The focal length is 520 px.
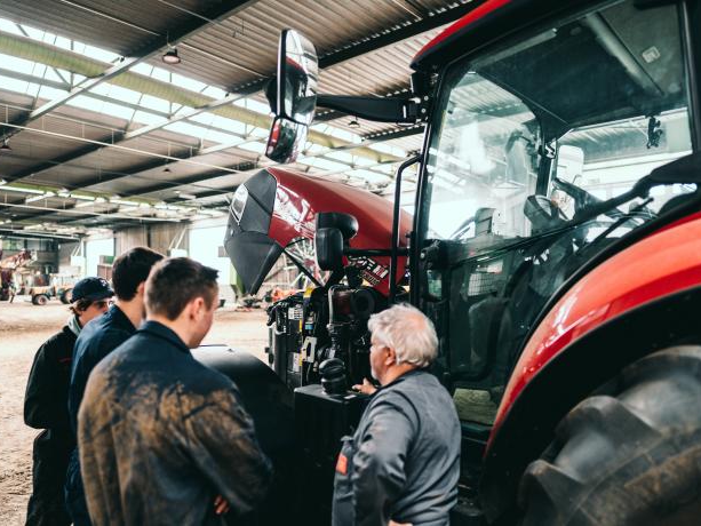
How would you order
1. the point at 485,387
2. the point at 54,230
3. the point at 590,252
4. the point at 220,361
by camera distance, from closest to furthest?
the point at 590,252
the point at 485,387
the point at 220,361
the point at 54,230

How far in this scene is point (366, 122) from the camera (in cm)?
1338

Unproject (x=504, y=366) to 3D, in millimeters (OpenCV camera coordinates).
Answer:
(621, 417, 2093)

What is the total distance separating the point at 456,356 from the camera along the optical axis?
227 cm

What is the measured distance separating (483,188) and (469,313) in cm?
54

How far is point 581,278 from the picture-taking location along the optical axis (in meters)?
1.62

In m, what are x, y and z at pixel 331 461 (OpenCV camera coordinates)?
(-0.09, 0.89, 2.32)

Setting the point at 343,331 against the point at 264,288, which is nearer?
the point at 343,331

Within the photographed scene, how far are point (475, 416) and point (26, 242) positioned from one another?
48.8 m

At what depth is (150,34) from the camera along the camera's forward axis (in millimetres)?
8757

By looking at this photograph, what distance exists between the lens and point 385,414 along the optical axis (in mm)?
1655

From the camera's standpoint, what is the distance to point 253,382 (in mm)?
2753

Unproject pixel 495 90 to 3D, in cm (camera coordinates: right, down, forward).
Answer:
(60, -72, 216)

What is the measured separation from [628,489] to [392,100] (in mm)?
1597

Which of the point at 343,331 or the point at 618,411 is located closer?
the point at 618,411

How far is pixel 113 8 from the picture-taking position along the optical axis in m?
7.85

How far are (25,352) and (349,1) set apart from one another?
8.81 meters

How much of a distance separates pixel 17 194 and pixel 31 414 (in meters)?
26.4

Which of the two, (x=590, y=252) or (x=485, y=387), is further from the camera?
(x=485, y=387)

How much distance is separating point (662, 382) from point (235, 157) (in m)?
17.5

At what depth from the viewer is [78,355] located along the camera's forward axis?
2258mm

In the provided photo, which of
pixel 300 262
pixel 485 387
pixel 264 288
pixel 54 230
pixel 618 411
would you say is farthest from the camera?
pixel 54 230

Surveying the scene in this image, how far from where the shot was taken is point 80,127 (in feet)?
47.6
